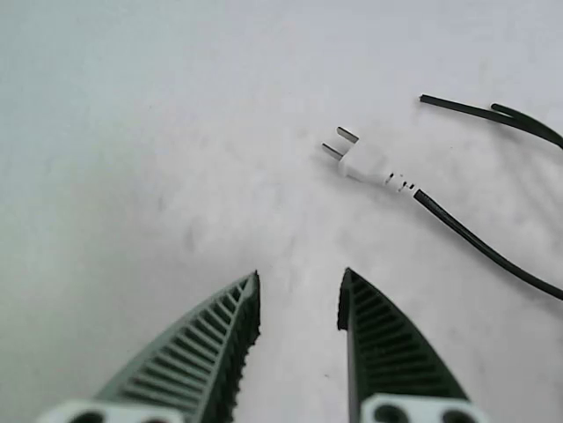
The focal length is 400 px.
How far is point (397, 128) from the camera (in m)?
0.190
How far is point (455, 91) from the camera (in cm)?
19.3
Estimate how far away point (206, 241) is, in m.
0.179
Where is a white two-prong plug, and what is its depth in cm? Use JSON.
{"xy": [364, 162], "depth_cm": 17.7}
